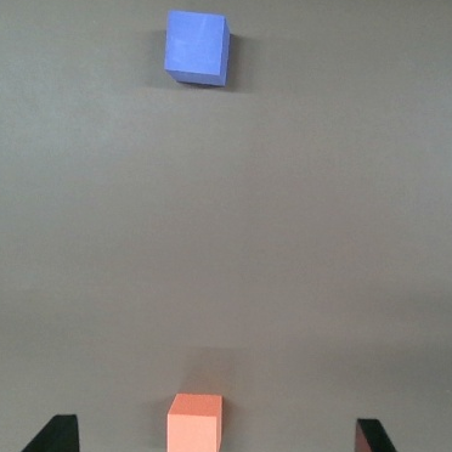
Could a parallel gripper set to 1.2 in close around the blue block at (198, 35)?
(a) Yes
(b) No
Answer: (b) No
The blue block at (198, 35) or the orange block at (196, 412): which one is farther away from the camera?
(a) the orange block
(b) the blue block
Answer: (a) the orange block
